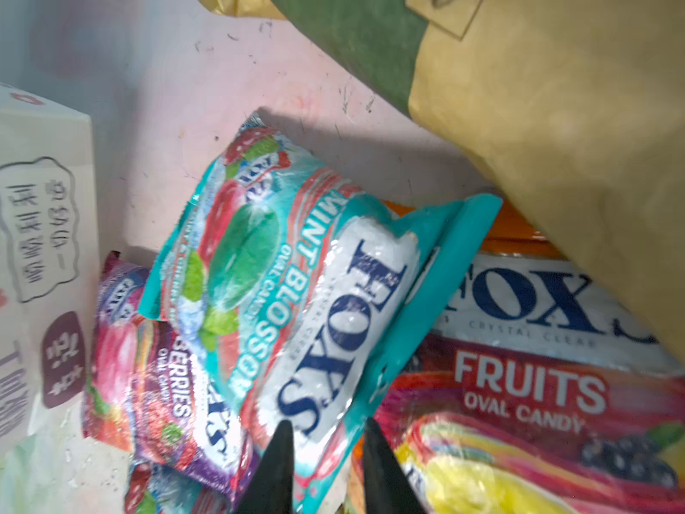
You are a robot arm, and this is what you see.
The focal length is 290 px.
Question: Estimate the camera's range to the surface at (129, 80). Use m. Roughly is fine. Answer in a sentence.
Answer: From the lens, the surface at (129, 80) is about 0.22 m away.

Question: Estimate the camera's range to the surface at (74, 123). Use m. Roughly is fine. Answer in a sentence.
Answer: From the lens, the surface at (74, 123) is about 0.16 m away.

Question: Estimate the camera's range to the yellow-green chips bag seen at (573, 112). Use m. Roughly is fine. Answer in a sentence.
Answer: From the lens, the yellow-green chips bag seen at (573, 112) is about 0.07 m away.

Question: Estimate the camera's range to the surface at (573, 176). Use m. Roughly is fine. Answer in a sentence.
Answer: From the lens, the surface at (573, 176) is about 0.07 m away.

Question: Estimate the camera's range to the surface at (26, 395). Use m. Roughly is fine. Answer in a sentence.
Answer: From the lens, the surface at (26, 395) is about 0.16 m away.

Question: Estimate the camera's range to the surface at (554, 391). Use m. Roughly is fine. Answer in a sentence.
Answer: From the lens, the surface at (554, 391) is about 0.10 m away.

